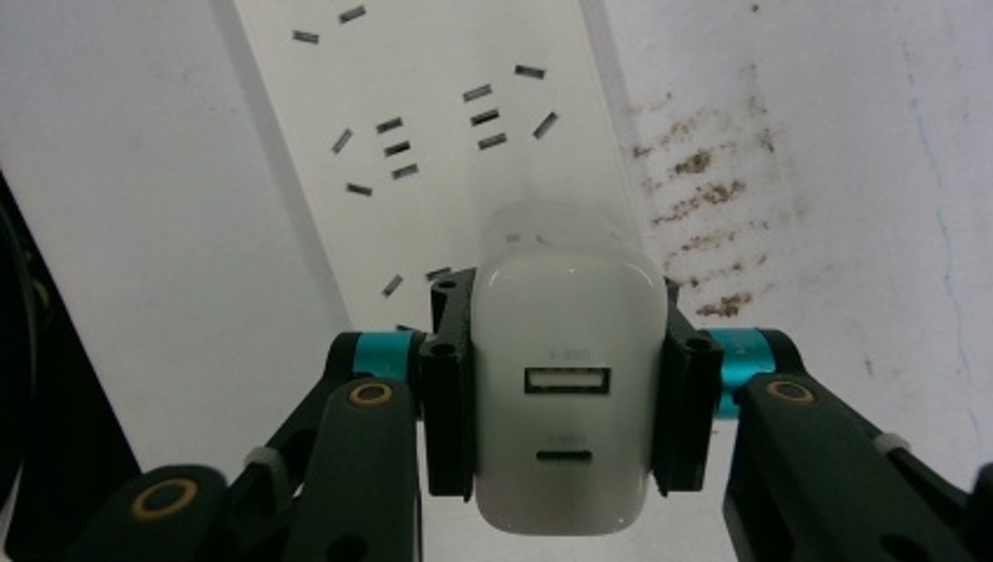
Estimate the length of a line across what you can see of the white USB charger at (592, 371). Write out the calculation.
True span ≈ 3.0 cm
Endpoints: (475, 364), (658, 375)
Span in pixels = sqrt((658 - 475)^2 + (375 - 364)^2) = 183 px
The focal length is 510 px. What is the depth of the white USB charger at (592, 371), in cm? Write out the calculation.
Distance = focal length * true span / span in pixels = 510 * 3.0 / 183 = 8.4 cm
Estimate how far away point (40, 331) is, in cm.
20.6
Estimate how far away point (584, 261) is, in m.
0.078
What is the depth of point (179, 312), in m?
0.193
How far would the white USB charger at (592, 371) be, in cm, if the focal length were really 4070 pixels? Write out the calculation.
Distance = focal length * true span / span in pixels = 4070 * 3.0 / 183 = 66.7 cm
